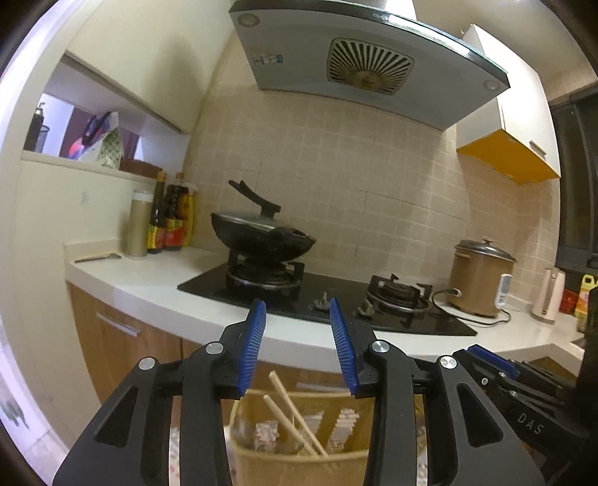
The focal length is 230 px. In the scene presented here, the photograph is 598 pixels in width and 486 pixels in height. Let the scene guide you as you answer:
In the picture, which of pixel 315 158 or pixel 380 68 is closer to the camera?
pixel 380 68

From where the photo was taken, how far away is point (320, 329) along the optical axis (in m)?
0.405

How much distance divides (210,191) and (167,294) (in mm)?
633

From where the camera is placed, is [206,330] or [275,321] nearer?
[206,330]

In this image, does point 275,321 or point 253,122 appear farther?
point 253,122

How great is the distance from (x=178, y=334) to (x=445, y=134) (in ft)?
4.180

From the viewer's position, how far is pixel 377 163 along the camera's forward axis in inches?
34.98

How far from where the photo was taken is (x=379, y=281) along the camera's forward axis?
2.201 feet

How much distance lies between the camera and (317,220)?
924 mm

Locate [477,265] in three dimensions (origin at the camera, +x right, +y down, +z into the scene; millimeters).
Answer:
(614, 62, 611)

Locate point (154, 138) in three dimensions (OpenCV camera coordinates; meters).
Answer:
(-0.710, -0.541, 0.879)

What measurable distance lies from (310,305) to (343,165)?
0.630 metres

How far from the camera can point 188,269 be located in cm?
59.1

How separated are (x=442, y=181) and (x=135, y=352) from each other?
4.166 ft

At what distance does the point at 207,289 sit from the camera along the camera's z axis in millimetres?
472

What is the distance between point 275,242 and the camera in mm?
526

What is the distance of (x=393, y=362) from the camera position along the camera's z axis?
2.63 inches

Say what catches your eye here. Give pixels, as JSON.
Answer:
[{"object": "tan woven utensil holder", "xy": [299, 464]}]
